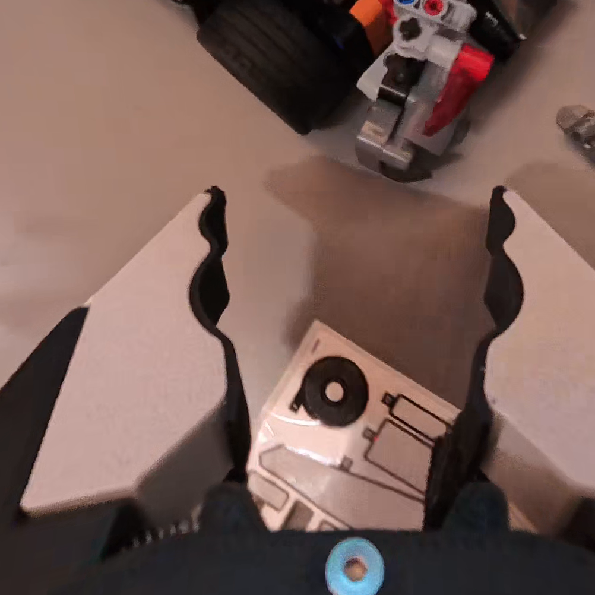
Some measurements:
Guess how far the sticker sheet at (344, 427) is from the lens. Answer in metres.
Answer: About 0.169 m.
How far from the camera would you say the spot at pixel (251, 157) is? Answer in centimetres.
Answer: 17.1 cm or so.
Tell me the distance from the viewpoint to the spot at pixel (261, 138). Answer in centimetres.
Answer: Its depth is about 17.0 cm.
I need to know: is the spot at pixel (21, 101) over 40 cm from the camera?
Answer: No.
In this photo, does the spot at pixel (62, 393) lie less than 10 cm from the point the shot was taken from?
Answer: Yes.
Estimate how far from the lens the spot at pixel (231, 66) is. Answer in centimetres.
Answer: Estimated at 13.2 cm.
